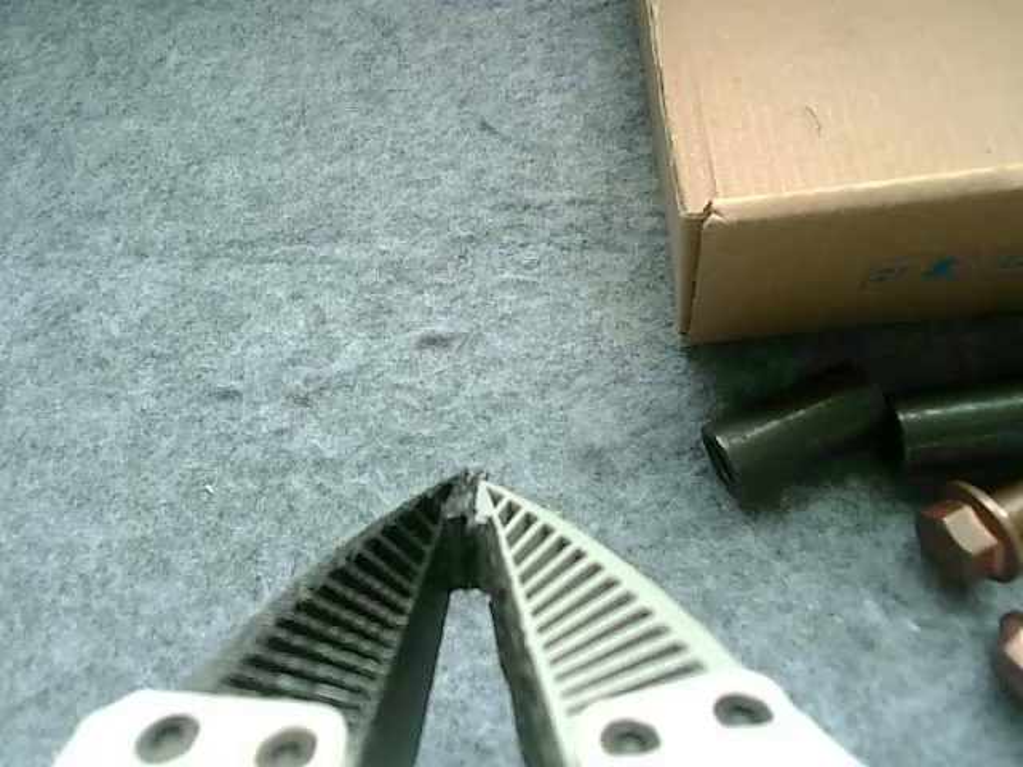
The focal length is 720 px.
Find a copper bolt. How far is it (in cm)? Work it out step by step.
Position in the image: (971, 531)
Edges: (969, 484), (969, 582)
Apparent size = 582 - 484 = 98 px
Actual size ≈ 1.8 cm
Depth = focal length * actual size / apparent size = 720 * 1.8 / 98 = 13.2 cm
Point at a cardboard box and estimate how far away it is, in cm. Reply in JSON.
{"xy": [839, 136], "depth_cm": 18.1}
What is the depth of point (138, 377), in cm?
20.4
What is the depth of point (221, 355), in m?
0.200
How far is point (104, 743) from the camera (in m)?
0.070
